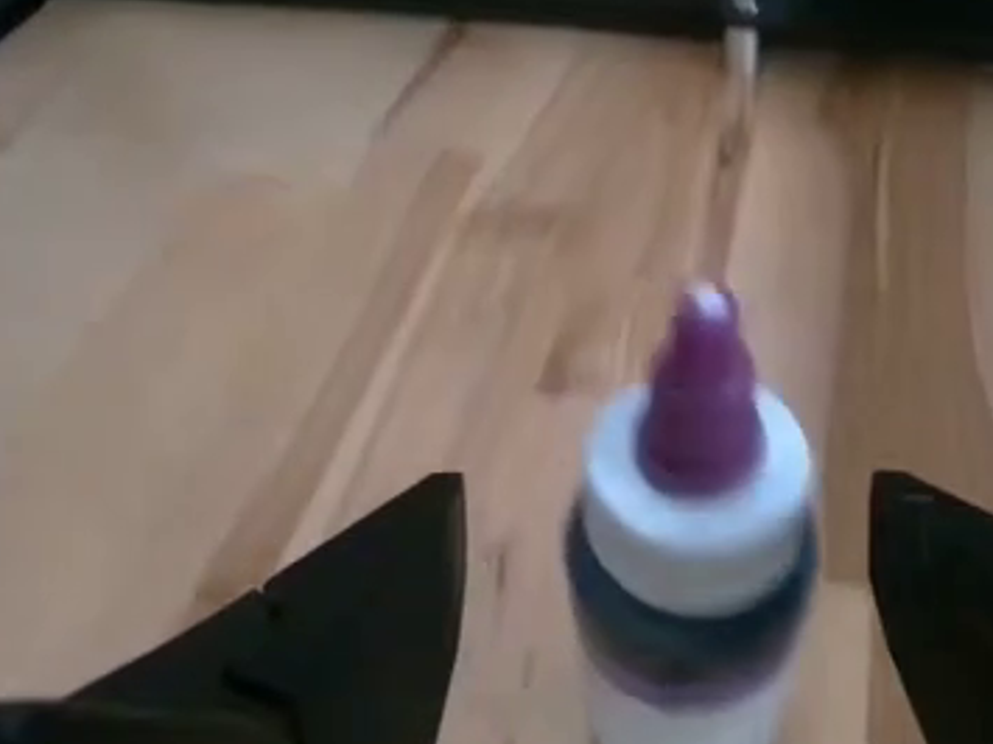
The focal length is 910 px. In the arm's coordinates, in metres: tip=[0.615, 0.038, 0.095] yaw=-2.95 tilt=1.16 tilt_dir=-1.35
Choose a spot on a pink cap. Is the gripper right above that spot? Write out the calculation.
Pink cap: at (703, 423)
Going straight down, the gripper lands at: (678, 504)
Offset right in the image ≈ 0.003 m
Offset up in the image ≈ -0.001 m
Image right, in the arm's axes = (cos(yaw), sin(yaw)) = (cos(-2.95), sin(-2.95)) = (-0.982, -0.190)
Image up, in the arm's axes = (-sin(yaw), cos(yaw)) = (0.190, -0.982)
Move = offset right · image right + offset up · image up = 0.003 · (-0.982, -0.190) + (-0.001) · (0.190, -0.982) = (-0.003, 0.000) m
Target = tip + move = (0.615, 0.038) + (-0.003, 0.000) = (0.612, 0.038) m
Distance to move = √((-0.003)² + 0.000²) = 0.003 m
Lined up (within 0.02 m)? 0.003 < 0.02, so yes
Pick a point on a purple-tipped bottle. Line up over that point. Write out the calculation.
Purple-tipped bottle: at (692, 541)
Going straight down, the gripper lands at: (678, 504)
Offset right in the image ≈ 0.001 m
Offset up in the image ≈ -0.006 m
Image right, in the arm's axes = (cos(yaw), sin(yaw)) = (cos(-2.95), sin(-2.95)) = (-0.982, -0.190)
Image up, in the arm's axes = (-sin(yaw), cos(yaw)) = (0.190, -0.982)
Move = offset right · image right + offset up · image up = 0.001 · (-0.982, -0.190) + (-0.006) · (0.190, -0.982) = (-0.002, 0.006) m
Target = tip + move = (0.615, 0.038) + (-0.002, 0.006) = (0.613, 0.044) m
Distance to move = √((-0.002)² + 0.006²) = 0.006 m
Lined up already (within 0.02 m)? 0.006 < 0.02, so yes
